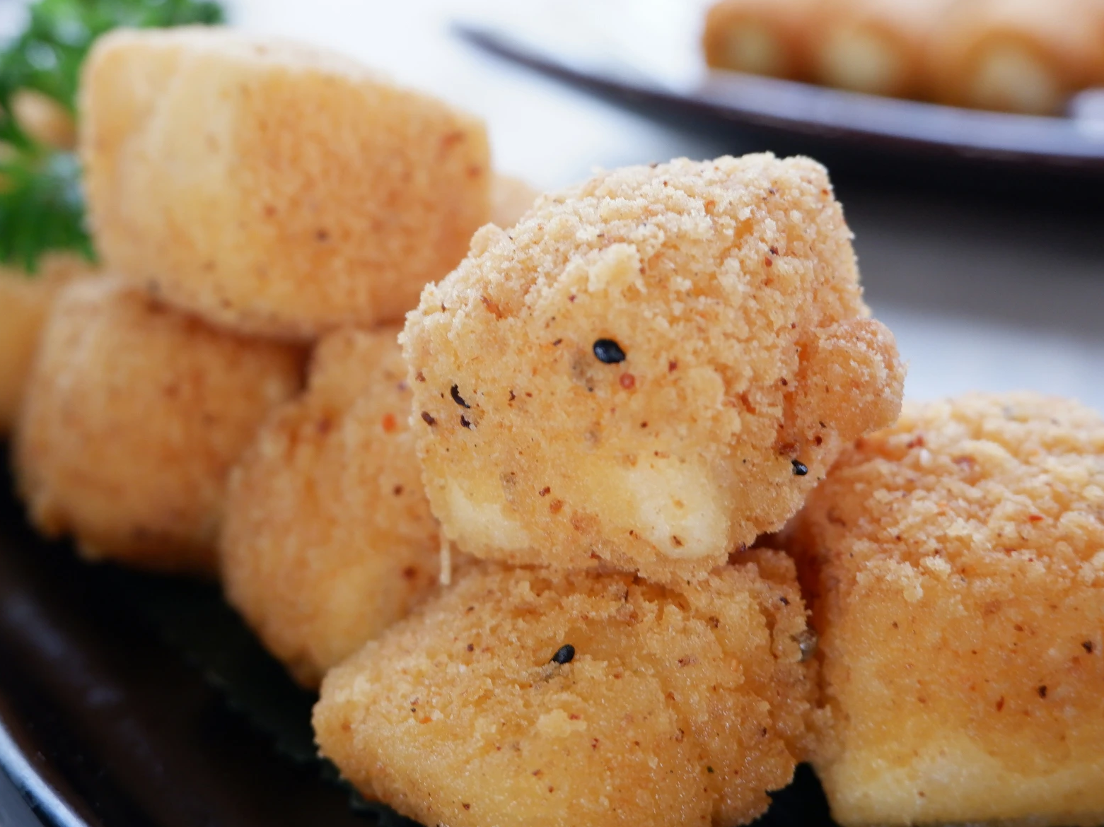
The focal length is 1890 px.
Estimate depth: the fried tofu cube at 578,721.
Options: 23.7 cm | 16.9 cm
16.9 cm

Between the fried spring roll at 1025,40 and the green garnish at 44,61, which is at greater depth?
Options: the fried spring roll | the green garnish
the fried spring roll

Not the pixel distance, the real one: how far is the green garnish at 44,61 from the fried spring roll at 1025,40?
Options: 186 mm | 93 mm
186 mm

